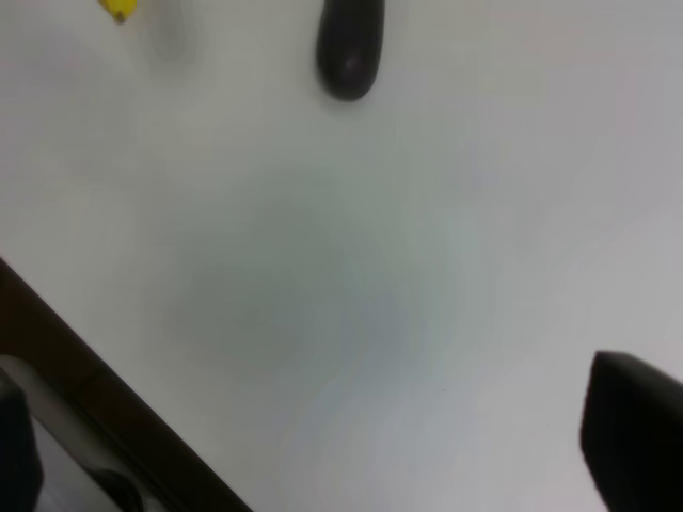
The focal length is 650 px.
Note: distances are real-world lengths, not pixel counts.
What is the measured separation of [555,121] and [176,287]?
0.846ft

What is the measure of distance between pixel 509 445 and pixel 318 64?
0.837ft

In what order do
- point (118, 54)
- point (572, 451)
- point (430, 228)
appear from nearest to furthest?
point (572, 451) < point (430, 228) < point (118, 54)

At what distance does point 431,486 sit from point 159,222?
219mm

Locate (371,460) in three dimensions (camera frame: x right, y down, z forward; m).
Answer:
(0.013, 0.100, 0.346)

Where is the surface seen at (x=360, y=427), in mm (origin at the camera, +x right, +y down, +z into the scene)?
(7, 85, 352)

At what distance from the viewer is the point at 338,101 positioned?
42.9 cm

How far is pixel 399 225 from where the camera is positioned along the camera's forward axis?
1.299ft

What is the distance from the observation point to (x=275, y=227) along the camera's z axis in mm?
396

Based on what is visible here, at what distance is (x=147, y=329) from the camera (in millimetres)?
373

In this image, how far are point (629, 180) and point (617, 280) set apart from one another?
6.7cm

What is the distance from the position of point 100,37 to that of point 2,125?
0.088 metres

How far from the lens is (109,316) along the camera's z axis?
0.375 m

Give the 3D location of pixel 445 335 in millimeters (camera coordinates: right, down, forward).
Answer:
(55, 37, 370)

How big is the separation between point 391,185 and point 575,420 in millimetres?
172

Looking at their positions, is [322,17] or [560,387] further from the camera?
[322,17]

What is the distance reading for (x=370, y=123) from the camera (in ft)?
1.386

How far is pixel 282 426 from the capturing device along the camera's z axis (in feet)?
1.156

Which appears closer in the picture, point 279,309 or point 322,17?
point 279,309

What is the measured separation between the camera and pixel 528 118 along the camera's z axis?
0.422 metres

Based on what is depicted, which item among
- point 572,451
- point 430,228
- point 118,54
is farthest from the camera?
point 118,54

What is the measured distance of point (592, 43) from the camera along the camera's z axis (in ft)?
1.450

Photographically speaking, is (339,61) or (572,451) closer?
(572,451)
